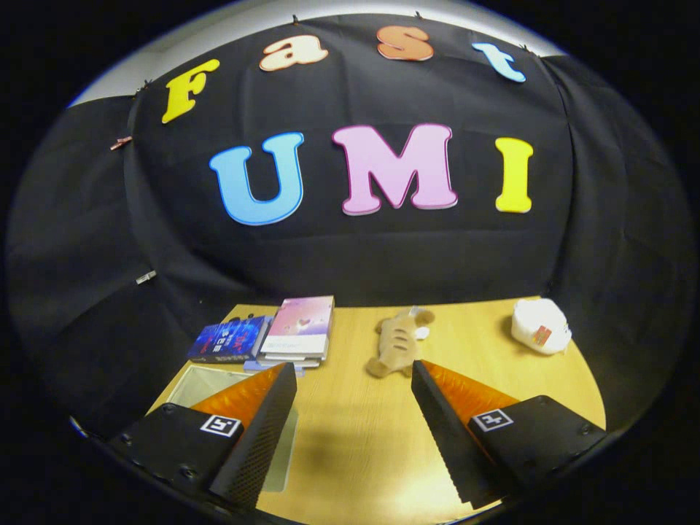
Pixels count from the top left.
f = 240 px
What distance separates the point at x=555, y=287 from the camera?
Options: 73.8 cm | 41.3 cm
73.8 cm
Let me know the depth of the point at x=284, y=120.
Options: 131.9 cm | 191.3 cm | 62.8 cm | 91.0 cm
62.8 cm
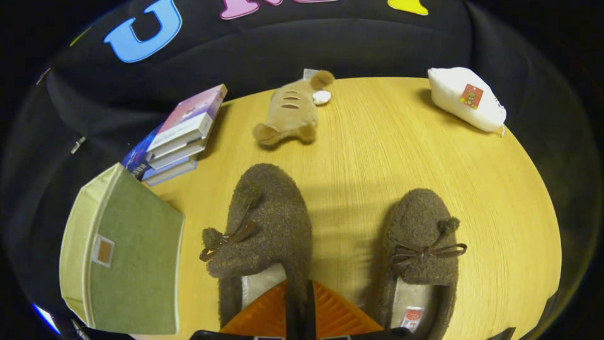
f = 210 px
What distance separates the point at x=419, y=89 from the camera?
Options: 94.7 cm | 191.4 cm | 46.8 cm | 23.1 cm
46.8 cm
Let me know the depth of the point at x=185, y=271.
Options: 13.6 cm | 26.9 cm | 6.9 cm | 3.5 cm
26.9 cm
